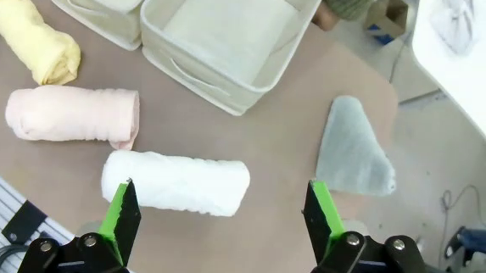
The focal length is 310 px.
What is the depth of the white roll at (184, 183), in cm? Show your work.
Physical span: about 21.3 cm
Edges: (103, 175), (246, 190)
Apparent span = sqrt((246 - 103)^2 + (190 - 175)^2) = 144 px
Depth = focal length * physical span / apparent span = 310 * 21.3 / 144 = 45.9 cm
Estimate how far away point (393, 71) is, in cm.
176.0
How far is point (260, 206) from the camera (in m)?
0.52
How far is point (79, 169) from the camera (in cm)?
48.0
